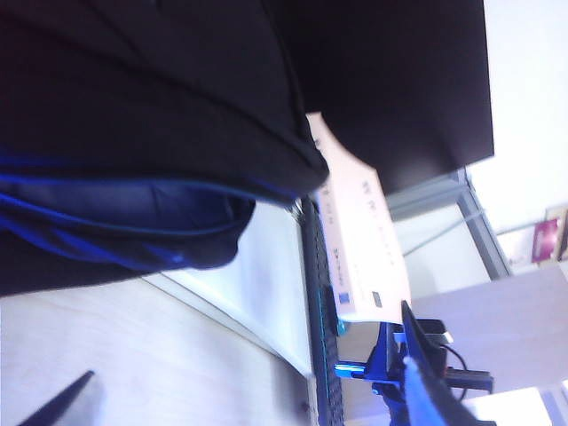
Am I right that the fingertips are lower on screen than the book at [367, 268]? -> yes
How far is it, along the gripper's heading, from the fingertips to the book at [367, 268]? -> 259 millimeters
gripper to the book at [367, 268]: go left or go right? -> right
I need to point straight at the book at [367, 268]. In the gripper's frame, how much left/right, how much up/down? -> 82 millimeters right; 161 millimeters down
